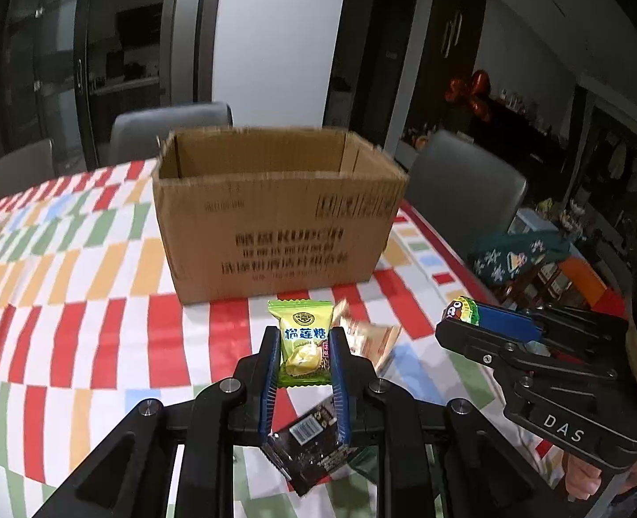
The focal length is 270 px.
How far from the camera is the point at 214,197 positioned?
0.198 m

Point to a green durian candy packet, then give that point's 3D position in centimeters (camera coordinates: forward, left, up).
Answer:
(305, 341), at (11.4, 0.5, -3.6)

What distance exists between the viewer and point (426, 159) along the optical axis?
0.802 meters

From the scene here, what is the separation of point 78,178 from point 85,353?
21.15 inches

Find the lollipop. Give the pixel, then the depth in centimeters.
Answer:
(464, 309), 15.4 centimeters

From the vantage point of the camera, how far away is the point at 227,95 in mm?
1116

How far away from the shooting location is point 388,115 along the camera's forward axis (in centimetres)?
255.1

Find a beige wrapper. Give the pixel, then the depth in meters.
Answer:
(369,337), 0.244 meters

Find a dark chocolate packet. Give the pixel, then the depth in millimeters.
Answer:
[307, 447], 178 millimeters

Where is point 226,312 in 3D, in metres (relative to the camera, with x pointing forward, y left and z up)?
(0.280, 0.100, -0.059)

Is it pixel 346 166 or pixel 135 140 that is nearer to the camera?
pixel 346 166

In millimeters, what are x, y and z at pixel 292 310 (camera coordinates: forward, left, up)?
(124, 12, -24)

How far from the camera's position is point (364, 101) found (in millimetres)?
2983

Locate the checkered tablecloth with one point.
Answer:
[64,319]

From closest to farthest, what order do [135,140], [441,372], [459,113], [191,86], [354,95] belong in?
1. [441,372]
2. [135,140]
3. [191,86]
4. [459,113]
5. [354,95]

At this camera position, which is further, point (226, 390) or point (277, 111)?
point (277, 111)

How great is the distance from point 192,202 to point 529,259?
2.218 feet

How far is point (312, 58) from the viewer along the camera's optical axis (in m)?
1.101

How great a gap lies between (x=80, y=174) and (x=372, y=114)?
10.133 feet

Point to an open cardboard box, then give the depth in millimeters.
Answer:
(276, 213), 228 millimeters

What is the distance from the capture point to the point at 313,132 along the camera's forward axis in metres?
0.331

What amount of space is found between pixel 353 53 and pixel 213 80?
2671mm

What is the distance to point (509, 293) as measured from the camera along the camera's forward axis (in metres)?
0.459
